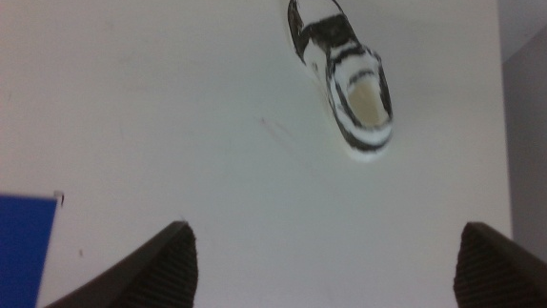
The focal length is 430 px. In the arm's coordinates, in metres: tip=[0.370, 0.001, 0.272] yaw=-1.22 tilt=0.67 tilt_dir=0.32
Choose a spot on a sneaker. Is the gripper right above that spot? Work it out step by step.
Sneaker: pixel (344, 70)
Going straight down, the gripper lands at: (305, 267)
Error right in the picture ≈ 0.028 m
Error up in the picture ≈ 0.146 m
Picture right, in the arm's axes = (cos(yaw), sin(yaw)) = (cos(-1.22), sin(-1.22)) = (0.344, -0.939)
Picture up, in the arm's axes = (-sin(yaw), cos(yaw)) = (0.939, 0.344)
Move = error right × picture right + error up × picture up = 0.028 × (0.344, -0.939) + 0.146 × (0.939, 0.344) = (0.147, 0.024) m
New position = tip + move = (0.370, 0.001) + (0.147, 0.024) = (0.517, 0.025) m
Length of the move = √(0.147² + 0.024²) = 0.149 m
Lined up (within 0.02 m)? 0.149 ≥ 0.02, so no
